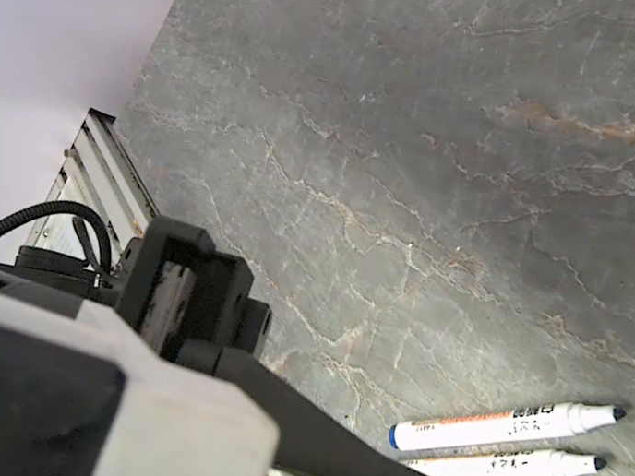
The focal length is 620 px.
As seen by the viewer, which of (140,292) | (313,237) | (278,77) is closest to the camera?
(140,292)

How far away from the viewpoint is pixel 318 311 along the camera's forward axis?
1.340 feet

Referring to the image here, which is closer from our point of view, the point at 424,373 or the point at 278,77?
the point at 424,373

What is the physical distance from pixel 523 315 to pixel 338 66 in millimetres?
225

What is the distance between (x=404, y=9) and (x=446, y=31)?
43 millimetres

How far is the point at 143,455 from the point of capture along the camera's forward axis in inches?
2.90

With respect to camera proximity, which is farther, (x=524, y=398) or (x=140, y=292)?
(x=524, y=398)

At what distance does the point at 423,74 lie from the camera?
385 millimetres

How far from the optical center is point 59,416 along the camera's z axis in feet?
0.23

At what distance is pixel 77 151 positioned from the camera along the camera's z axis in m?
0.73

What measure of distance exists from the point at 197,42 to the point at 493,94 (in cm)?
34.4

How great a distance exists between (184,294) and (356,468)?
6.0 centimetres

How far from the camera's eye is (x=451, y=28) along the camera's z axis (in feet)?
1.24

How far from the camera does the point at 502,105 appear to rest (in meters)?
0.34

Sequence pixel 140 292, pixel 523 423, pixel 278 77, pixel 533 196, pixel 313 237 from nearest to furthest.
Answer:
pixel 140 292
pixel 523 423
pixel 533 196
pixel 313 237
pixel 278 77

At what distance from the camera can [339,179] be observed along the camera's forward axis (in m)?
0.42

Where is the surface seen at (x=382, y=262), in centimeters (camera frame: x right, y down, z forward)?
(4.2, 1.4, 37.8)

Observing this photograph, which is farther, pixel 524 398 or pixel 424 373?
pixel 424 373

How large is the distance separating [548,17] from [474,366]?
18.1cm

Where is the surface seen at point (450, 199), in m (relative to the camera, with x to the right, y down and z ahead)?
(0.078, -0.021, 0.350)

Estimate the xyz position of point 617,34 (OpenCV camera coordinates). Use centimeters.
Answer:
(15.0, -9.5, 29.8)

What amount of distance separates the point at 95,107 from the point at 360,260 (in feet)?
1.50

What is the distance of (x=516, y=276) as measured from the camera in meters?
0.31
